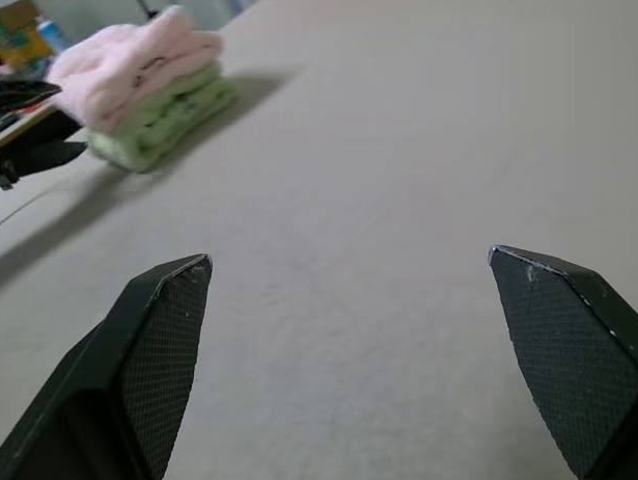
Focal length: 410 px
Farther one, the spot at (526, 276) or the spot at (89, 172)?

spot at (89, 172)

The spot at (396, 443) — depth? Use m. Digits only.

0.146

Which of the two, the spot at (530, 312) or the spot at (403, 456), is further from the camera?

spot at (403, 456)

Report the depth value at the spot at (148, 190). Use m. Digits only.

0.393

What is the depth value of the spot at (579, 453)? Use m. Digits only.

0.069

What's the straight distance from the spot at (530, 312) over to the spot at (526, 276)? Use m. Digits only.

0.007

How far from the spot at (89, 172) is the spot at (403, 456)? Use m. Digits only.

0.492

